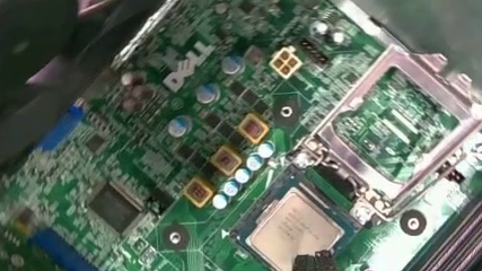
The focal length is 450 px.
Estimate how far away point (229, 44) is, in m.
0.20
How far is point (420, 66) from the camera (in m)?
0.19
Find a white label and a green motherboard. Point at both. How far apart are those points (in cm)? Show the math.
White label: pixel (201, 52), depth ≈ 20.0 cm
Green motherboard: pixel (173, 188), depth ≈ 20.0 cm
Gap in the image plane ≈ 6.2 cm
Depth gap = 20.0 − 20.0 = 0.0 cm
Distance = √(gap in the image plane² + depth gap²) = √(6.2² + 0.0²) = 6.2 cm
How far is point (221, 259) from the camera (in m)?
0.20
